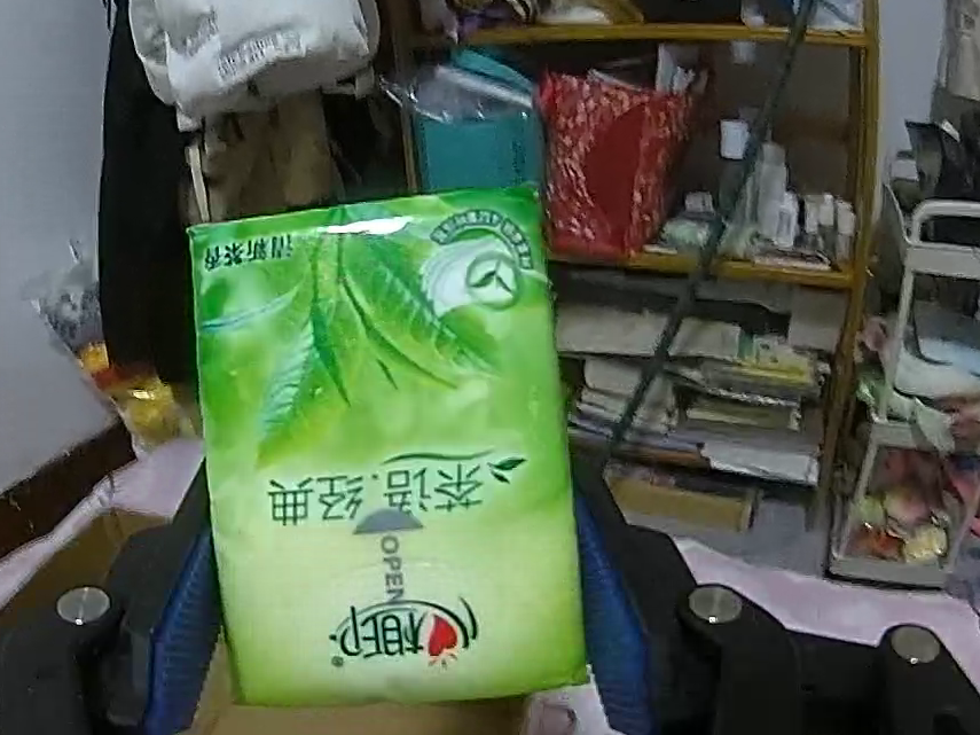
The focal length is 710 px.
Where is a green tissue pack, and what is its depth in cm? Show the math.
Pixel: (379, 382)
Endpoints: (206, 471), (564, 435)
Size in pixels = sqrt((564 - 206)^2 + (471 - 435)^2) = 360 px
Real size: about 5.0 cm
Distance from the camera = focal length * real size / size in pixels = 710 * 5.0 / 360 = 9.9 cm
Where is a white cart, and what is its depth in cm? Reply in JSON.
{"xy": [908, 247], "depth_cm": 62.7}
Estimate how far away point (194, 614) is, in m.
0.081
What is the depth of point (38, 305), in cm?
109.6
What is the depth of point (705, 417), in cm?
101.6
